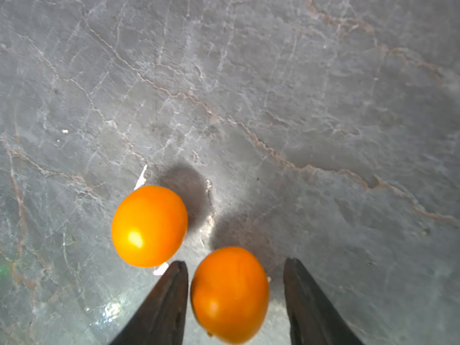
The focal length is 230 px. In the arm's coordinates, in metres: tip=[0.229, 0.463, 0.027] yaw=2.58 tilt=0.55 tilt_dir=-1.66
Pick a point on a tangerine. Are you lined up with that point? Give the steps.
Tangerine: at (229, 295)
Where the gripper would land: (236, 271)
Gap right in the image: about 0.001 m
Gap up in the image: about -0.002 m
Image right, in the arm's axes = (cos(yaw), sin(yaw)) = (cos(2.58), sin(2.58)) = (-0.846, 0.533)
Image up, in the arm's axes = (-sin(yaw), cos(yaw)) = (-0.533, -0.846)
Move = gap right * image right + gap up * image up = 0.001 * (-0.846, 0.533) + (-0.002) * (-0.533, -0.846) = (0.000, 0.002) m
Target = tip + move = (0.229, 0.463) + (0.000, 0.002) = (0.229, 0.465) m
Distance to move = sqrt(0.000^2 + 0.002^2) = 0.002 m
Lined up (within 0.02 m)? 0.002 < 0.02, so yes
